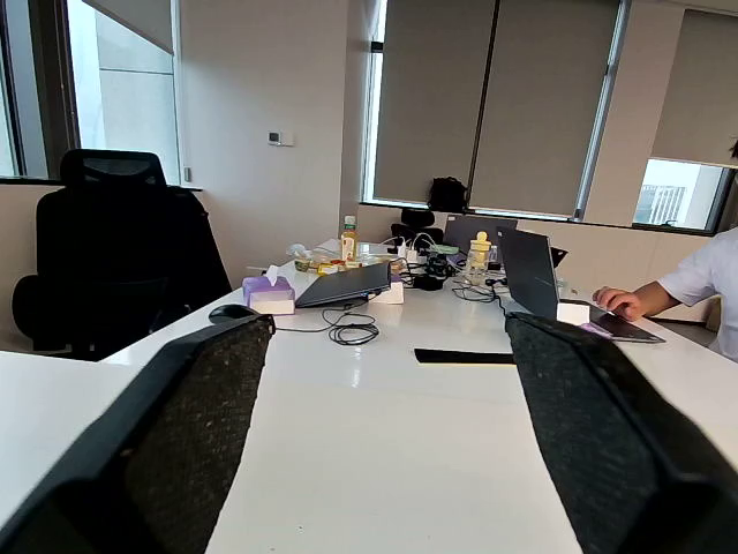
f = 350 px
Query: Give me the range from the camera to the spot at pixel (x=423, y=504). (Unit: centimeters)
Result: Approximately 31.8 cm
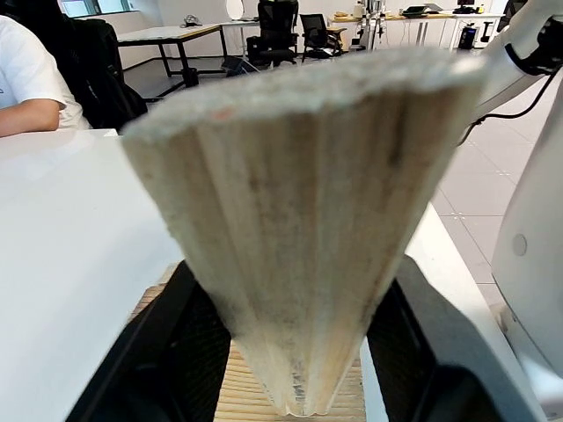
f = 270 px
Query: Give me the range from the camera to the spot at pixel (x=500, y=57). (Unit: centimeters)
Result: Approximately 33.4 cm
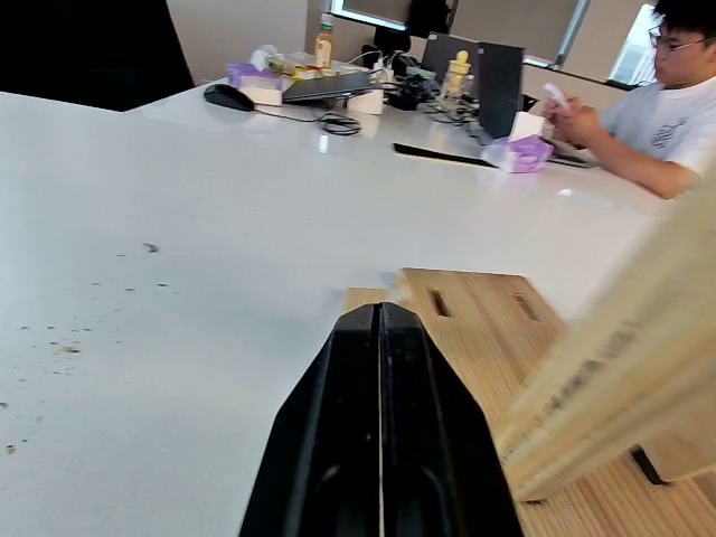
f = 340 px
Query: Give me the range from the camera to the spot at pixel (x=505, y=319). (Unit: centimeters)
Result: Approximately 28.2 cm
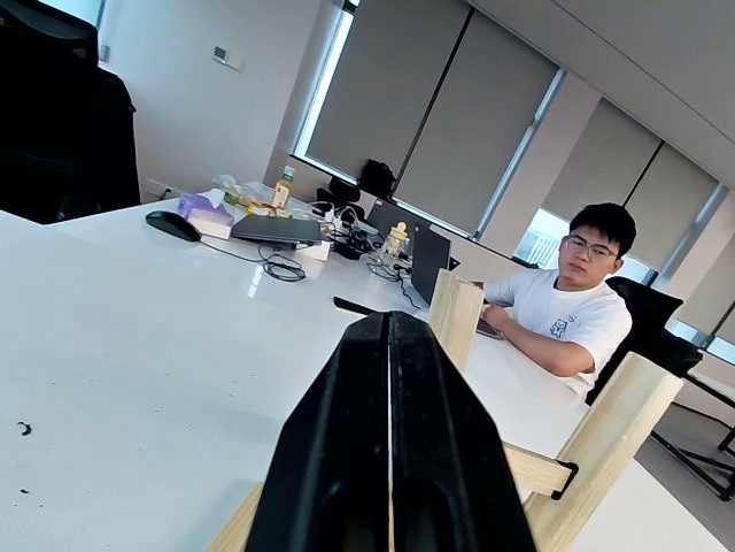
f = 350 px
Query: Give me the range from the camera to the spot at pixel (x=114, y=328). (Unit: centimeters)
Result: Approximately 38.3 cm
